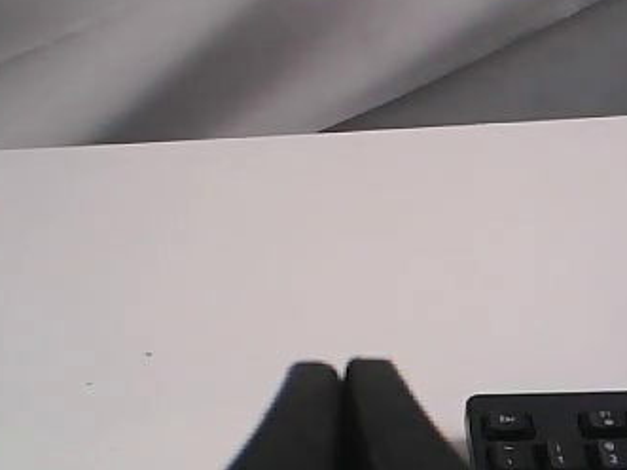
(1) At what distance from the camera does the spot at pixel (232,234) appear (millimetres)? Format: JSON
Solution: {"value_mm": 536}
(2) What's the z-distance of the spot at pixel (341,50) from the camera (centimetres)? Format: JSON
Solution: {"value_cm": 80.5}
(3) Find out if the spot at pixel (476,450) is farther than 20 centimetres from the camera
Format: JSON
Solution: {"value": true}
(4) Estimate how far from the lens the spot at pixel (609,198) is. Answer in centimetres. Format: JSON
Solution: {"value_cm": 54.1}
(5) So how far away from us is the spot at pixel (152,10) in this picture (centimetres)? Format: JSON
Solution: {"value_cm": 75.2}
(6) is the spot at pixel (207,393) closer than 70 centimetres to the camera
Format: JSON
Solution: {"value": true}
